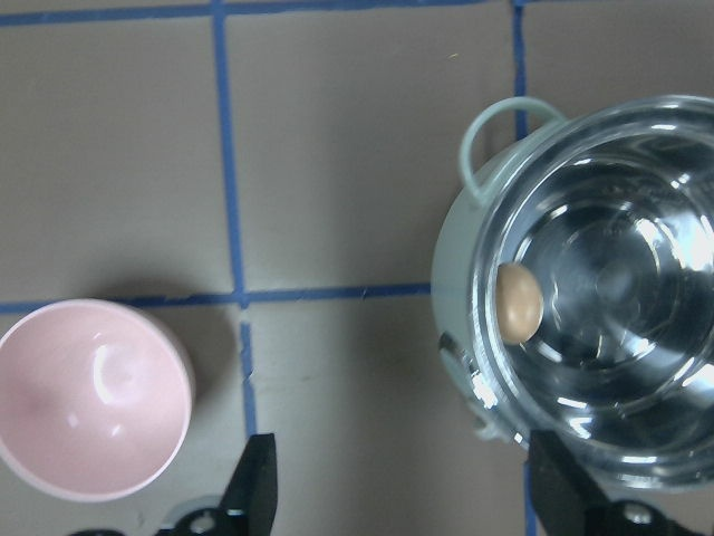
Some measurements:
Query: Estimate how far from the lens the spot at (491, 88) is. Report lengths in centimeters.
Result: 44.4 centimeters
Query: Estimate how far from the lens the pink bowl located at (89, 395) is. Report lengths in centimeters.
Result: 43.7 centimeters
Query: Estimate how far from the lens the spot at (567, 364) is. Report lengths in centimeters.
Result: 41.8 centimeters
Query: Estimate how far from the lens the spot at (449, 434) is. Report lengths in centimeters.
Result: 46.6 centimeters
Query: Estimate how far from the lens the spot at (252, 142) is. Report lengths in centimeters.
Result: 44.5 centimeters
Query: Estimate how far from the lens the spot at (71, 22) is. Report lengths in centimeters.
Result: 42.5 centimeters
